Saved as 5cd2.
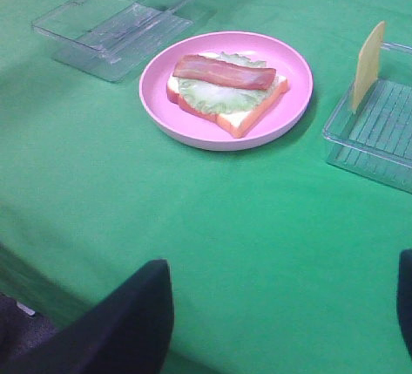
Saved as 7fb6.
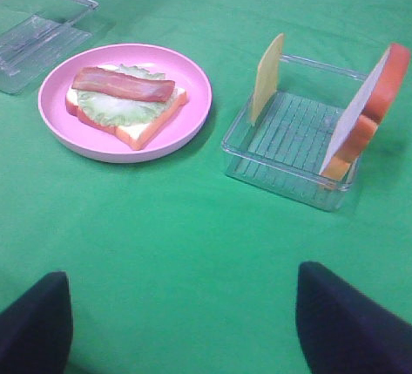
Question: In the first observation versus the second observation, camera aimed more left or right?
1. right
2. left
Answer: 2

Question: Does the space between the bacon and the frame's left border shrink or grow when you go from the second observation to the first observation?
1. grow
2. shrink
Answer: 1

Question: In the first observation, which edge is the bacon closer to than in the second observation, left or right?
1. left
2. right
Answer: 2

